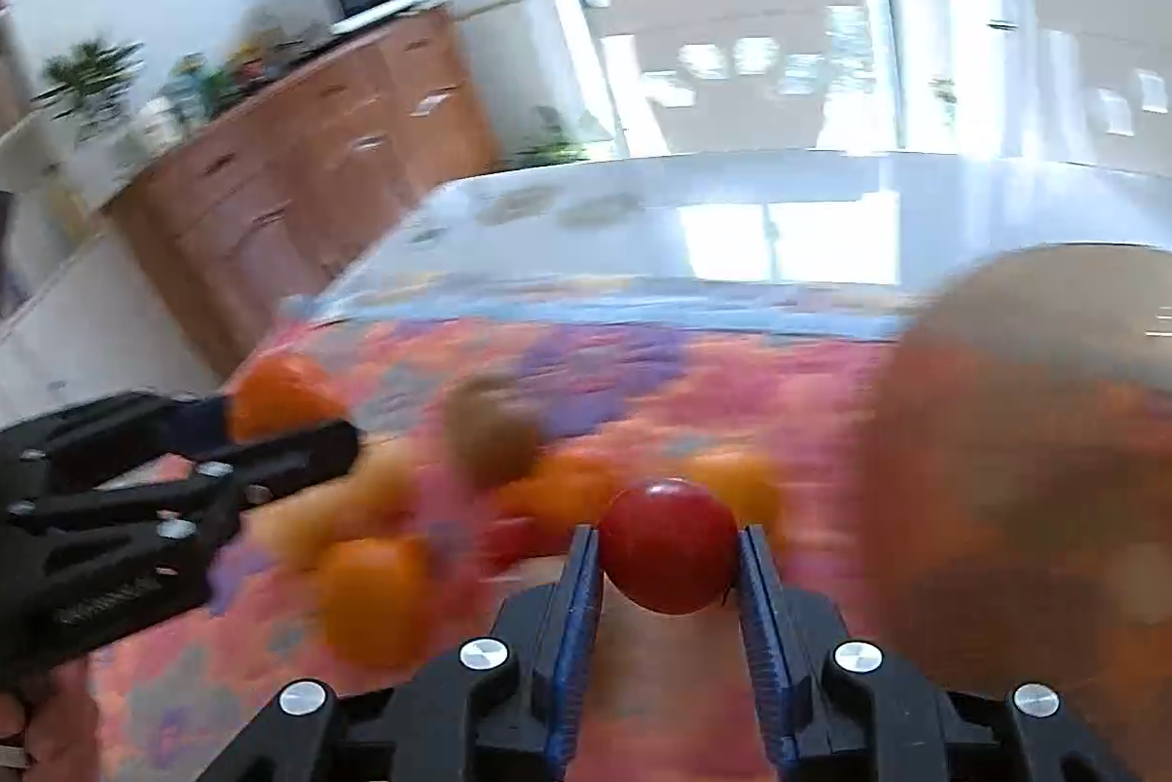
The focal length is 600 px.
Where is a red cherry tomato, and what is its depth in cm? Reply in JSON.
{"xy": [669, 557], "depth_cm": 11.6}
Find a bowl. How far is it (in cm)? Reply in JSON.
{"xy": [1149, 552], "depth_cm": 18.4}
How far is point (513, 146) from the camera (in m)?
2.02
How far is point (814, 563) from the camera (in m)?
0.23
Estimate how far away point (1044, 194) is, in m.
0.40
